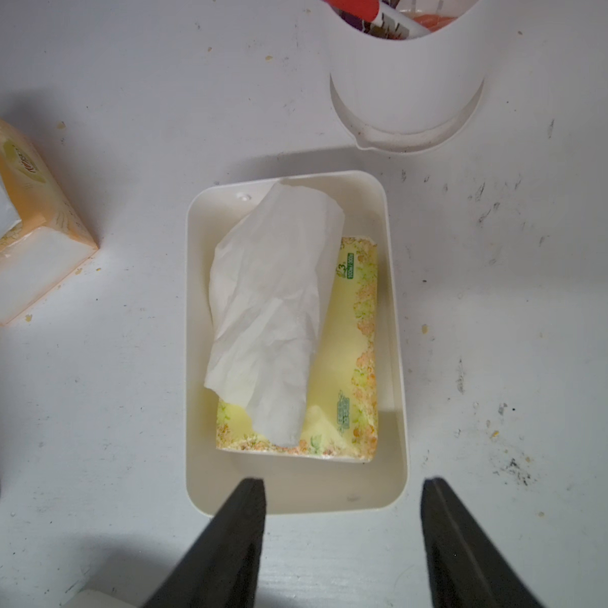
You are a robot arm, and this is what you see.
Compared with the jaws, the tissue paper at (272,273) is off to the left.
The forward distance from the fingertips along the approach axis to the tissue paper at (272,273) is 0.115 m.
The vertical component of the tissue paper at (272,273)'s offset from the gripper axis, in the wrist image, is 0.016 m up.
